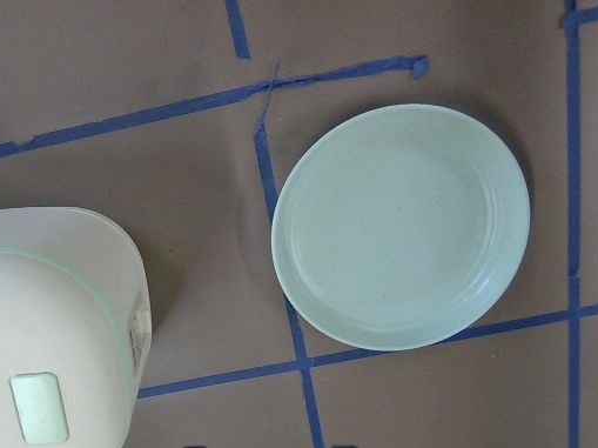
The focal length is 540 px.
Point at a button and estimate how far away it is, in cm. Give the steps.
Position in the image: (35, 393)
Edges: (16, 413), (62, 403)
Span in the image = √((62 − 16)² + (413 − 403)²) = 47 px
Real span ≈ 2.6 cm
Depth = focal length × real span / span in the image = 540 × 2.6 / 47 = 29.9 cm
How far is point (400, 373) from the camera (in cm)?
49.3
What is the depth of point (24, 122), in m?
0.42
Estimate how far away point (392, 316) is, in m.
0.46
